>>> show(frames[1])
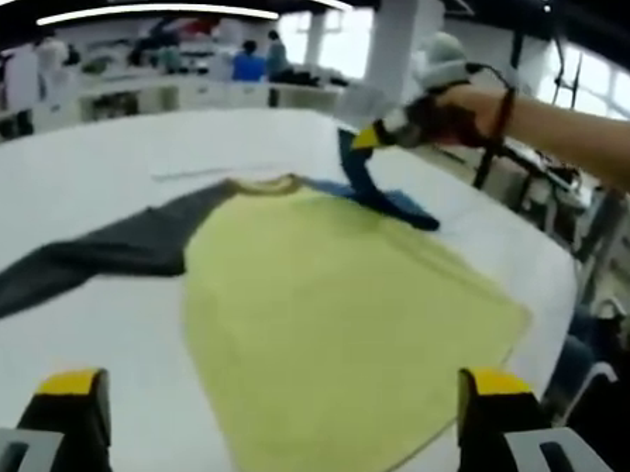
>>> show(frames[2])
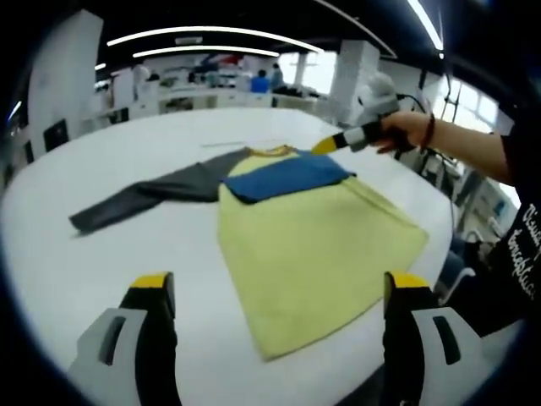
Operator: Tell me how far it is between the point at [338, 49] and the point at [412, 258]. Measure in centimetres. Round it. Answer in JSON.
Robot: {"value_cm": 560}
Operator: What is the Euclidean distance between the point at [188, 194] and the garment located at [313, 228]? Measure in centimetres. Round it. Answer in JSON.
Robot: {"value_cm": 21}
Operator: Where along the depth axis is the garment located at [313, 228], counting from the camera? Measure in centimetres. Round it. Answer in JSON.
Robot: {"value_cm": 26}
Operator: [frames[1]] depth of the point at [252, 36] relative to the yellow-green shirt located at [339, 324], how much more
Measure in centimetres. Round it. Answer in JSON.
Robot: {"value_cm": 494}
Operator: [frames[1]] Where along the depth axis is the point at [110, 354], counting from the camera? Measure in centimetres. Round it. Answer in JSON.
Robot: {"value_cm": 18}
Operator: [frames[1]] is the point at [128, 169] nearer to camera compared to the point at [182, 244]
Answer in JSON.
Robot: {"value": false}
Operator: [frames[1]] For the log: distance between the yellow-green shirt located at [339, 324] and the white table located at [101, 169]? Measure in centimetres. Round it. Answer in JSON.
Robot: {"value_cm": 51}
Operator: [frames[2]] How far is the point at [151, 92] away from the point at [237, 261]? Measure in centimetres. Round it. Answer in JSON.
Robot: {"value_cm": 235}
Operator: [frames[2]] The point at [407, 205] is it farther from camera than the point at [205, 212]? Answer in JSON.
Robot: {"value": true}
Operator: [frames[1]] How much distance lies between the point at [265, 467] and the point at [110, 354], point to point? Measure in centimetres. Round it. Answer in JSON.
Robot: {"value_cm": 14}
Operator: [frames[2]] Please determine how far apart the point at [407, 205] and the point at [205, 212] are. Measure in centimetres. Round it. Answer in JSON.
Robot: {"value_cm": 44}
